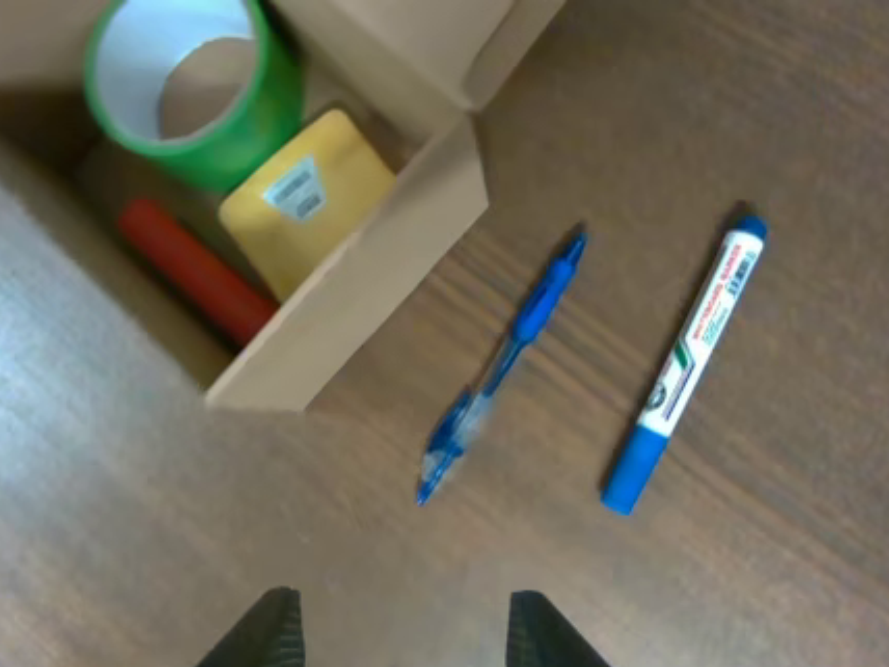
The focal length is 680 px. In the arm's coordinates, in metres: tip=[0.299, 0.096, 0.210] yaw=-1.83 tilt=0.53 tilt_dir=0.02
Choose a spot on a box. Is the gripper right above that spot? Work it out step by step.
Box: at (410, 59)
Going straight down, the gripper lands at: (487, 486)
Error right in the picture ≈ -0.020 m
Error up in the picture ≈ 0.152 m
Picture right, in the arm's axes = (cos(yaw), sin(yaw)) = (cos(-1.83), sin(-1.83)) = (-0.256, -0.967)
Picture up, in the arm's axes = (-sin(yaw), cos(yaw)) = (0.967, -0.256)
Move = error right × picture right + error up × picture up = -0.020 × (-0.256, -0.967) + 0.152 × (0.967, -0.256) = (0.152, -0.020) m
New position = tip + move = (0.299, 0.096) + (0.152, -0.020) = (0.451, 0.076) m
Length of the move = √(0.152² + (-0.020)²) = 0.153 m
Lined up (within 0.02 m)? 0.153 ≥ 0.02, so no
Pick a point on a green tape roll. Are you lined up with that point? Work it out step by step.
Green tape roll: at (152, 32)
Going straight down, the gripper lands at: (487, 486)
Error right in the picture ≈ -0.160 m
Error up in the picture ≈ 0.219 m
Picture right, in the arm's axes = (cos(yaw), sin(yaw)) = (cos(-1.83), sin(-1.83)) = (-0.256, -0.967)
Picture up, in the arm's axes = (-sin(yaw), cos(yaw)) = (0.967, -0.256)
Move = error right × picture right + error up × picture up = -0.160 × (-0.256, -0.967) + 0.219 × (0.967, -0.256) = (0.253, 0.099) m
New position = tip + move = (0.299, 0.096) + (0.253, 0.099) = (0.552, 0.195) m
Length of the move = √(0.253² + 0.099²) = 0.272 m
Lined up (within 0.02 m)? 0.272 ≥ 0.02, so no
